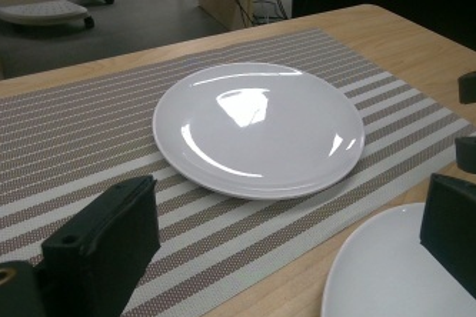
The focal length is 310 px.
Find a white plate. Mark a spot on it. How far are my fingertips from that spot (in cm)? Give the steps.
Where the fingertips would meet: at (283, 191), depth ≈ 11.4 cm
White plate: at (259, 127), depth ≈ 31.1 cm
Ahead = object depth − fingertip depth = 31.1 − 11.4 = 19.7 cm
Right of the fingertips ≈ -0.7 cm
Down from the fingertips ≈ -5.1 cm
Total distance = √(ahead² + right² + down²) = √(19.7² + (-0.7)² + (-5.1)²) = 20.4 cm
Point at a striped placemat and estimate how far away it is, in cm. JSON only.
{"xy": [60, 143], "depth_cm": 28.2}
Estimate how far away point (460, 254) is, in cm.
8.2
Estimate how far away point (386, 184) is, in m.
0.276
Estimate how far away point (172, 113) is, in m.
0.303
